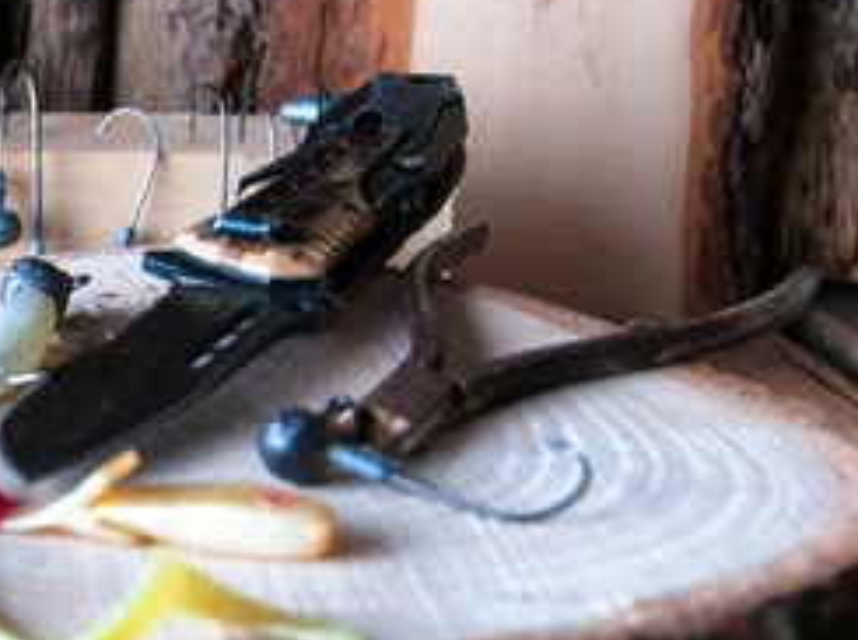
What's the distance from my viewpoint to the fishing pliers? (Unit: cm) Roughly is fine. 65cm
Could you tell me the width of the fishing pliers? (Unit: cm) Roughly is fine. 6cm
